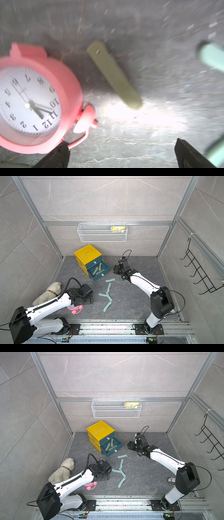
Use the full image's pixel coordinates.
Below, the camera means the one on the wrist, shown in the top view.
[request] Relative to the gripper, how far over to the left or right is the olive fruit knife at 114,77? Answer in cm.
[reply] left by 1.1 centimetres
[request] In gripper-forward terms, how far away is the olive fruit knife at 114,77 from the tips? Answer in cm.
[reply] 7.7 centimetres
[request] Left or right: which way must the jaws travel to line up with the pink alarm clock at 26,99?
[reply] left
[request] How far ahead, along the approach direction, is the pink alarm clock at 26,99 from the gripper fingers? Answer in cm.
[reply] 5.2 centimetres
